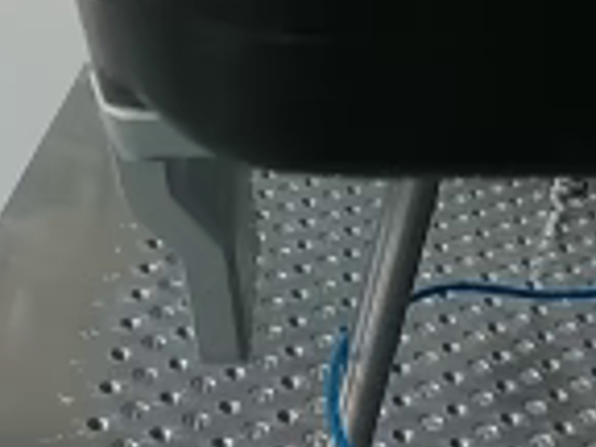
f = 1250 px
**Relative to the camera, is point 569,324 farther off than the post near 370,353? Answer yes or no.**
Yes

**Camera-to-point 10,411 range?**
Approx. 404mm

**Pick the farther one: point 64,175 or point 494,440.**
Point 64,175

